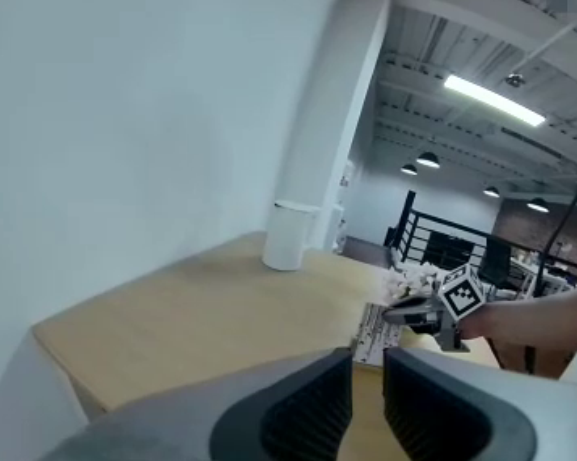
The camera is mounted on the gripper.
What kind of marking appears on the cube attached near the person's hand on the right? A black and white square fiducial pattern
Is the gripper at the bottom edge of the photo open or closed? The gripper is slightly open, with a narrow gap between its two fingers.
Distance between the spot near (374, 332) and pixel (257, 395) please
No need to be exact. ~0.5 m
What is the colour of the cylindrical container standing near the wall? White
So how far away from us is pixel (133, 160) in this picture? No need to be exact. ~0.5 m
